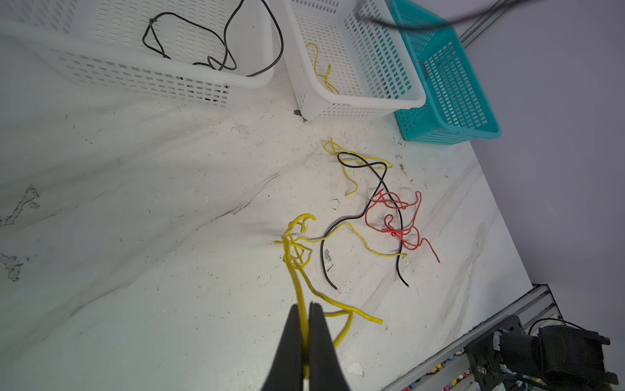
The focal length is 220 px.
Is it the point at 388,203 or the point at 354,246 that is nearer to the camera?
the point at 354,246

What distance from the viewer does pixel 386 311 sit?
1.181ft

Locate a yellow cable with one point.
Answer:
[297, 281]

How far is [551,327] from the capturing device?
1.215 feet

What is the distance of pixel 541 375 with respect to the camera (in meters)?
0.349

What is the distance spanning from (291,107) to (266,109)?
2.00 inches

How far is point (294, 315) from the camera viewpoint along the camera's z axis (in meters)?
0.085

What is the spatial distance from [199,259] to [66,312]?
0.393 ft

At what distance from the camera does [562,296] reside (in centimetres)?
58.4

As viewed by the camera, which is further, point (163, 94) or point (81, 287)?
point (163, 94)

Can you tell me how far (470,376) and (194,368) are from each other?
18.18 inches

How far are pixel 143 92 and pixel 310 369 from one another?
0.348 meters

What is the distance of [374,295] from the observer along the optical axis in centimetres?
36.1

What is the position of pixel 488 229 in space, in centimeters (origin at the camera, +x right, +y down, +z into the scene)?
(47.0, 8.9, 56.8)

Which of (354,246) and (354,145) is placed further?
(354,145)

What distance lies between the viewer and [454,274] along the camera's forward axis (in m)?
0.459

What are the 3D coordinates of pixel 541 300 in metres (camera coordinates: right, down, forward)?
(0.603, 0.260, 0.565)

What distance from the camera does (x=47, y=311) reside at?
20.6 centimetres
